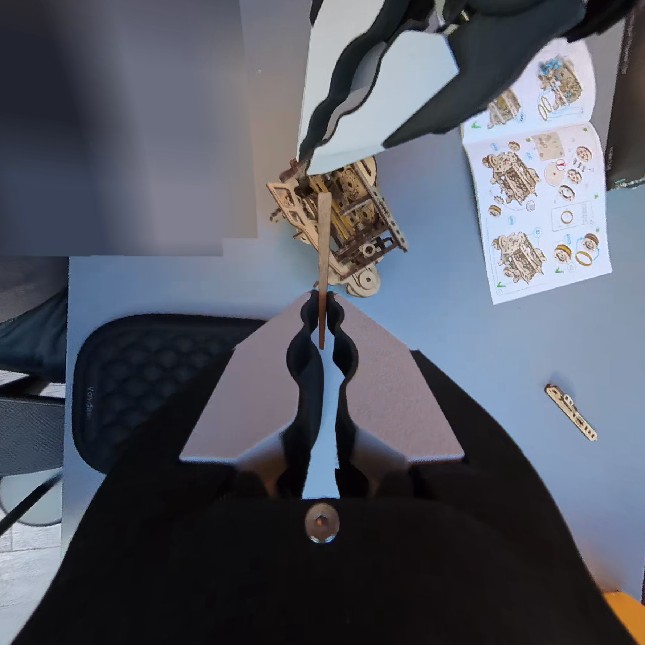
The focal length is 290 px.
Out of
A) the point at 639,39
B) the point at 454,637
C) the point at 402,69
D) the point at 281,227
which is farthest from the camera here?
the point at 639,39

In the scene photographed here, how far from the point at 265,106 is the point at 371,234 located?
15.5 cm

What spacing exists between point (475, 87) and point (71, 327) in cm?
28.9

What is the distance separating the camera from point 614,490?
12.41 inches

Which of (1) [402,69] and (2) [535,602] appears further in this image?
(1) [402,69]

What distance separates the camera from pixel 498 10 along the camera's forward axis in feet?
0.29

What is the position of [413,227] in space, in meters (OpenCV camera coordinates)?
(0.083, -0.087, 0.263)

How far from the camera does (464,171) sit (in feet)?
0.88

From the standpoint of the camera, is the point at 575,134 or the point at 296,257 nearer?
the point at 296,257

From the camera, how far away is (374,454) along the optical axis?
0.223 ft

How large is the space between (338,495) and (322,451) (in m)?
0.04

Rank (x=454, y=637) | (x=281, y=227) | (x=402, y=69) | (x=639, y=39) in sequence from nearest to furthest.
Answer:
(x=454, y=637) → (x=402, y=69) → (x=281, y=227) → (x=639, y=39)

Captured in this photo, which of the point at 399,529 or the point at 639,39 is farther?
the point at 639,39

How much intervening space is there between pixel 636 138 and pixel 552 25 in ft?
0.97

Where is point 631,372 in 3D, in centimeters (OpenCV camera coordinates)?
(33.4, 5.3, 31.0)

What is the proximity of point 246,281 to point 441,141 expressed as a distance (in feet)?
0.71

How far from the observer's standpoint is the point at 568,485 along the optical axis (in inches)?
12.03

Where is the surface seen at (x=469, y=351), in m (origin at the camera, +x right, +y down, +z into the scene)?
(0.142, 0.027, 0.279)

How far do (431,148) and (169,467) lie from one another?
0.30 metres

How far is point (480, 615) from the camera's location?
0.04 meters

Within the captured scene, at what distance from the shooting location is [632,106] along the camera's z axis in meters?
0.27

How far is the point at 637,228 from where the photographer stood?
299mm

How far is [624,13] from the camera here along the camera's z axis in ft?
0.34
